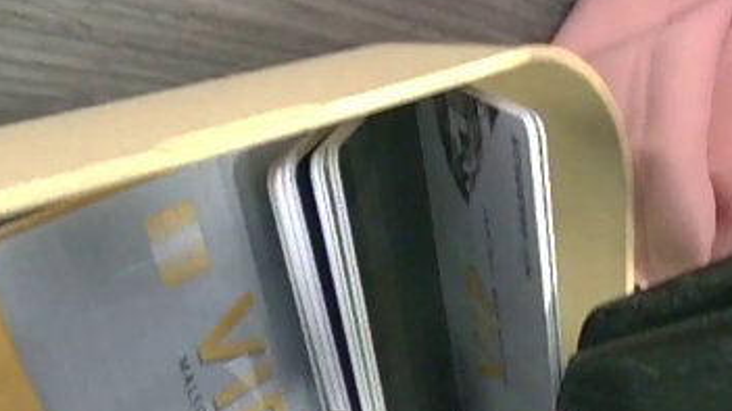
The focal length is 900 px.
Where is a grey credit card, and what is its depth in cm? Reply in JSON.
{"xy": [138, 278], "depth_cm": 12.5}
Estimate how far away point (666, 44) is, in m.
0.222
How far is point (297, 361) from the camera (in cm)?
15.2
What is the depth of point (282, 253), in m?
0.143
